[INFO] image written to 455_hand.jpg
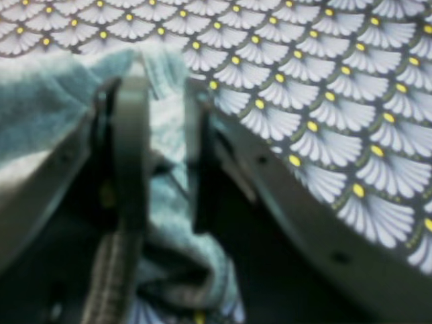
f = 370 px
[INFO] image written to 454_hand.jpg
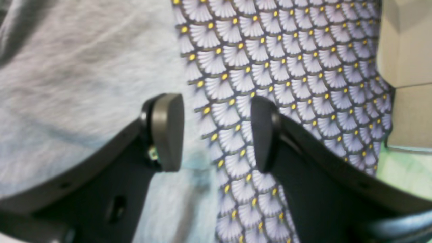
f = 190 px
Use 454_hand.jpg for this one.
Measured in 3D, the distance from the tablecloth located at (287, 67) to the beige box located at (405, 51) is 25 cm.
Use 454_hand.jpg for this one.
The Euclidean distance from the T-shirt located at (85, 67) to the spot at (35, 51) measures 3 cm.
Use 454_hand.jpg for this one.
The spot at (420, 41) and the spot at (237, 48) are 32 cm apart.
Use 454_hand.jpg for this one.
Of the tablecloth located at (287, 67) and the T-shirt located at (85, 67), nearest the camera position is the T-shirt.
